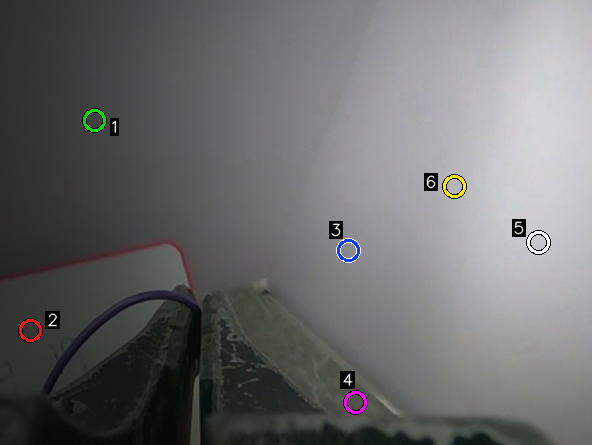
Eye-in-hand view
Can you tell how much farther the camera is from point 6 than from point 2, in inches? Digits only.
10.9

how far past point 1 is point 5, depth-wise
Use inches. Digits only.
7.8

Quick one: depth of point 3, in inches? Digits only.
42.4

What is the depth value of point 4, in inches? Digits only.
39.5

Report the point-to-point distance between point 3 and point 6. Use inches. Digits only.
9.2

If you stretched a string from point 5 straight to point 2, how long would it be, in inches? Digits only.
27.2

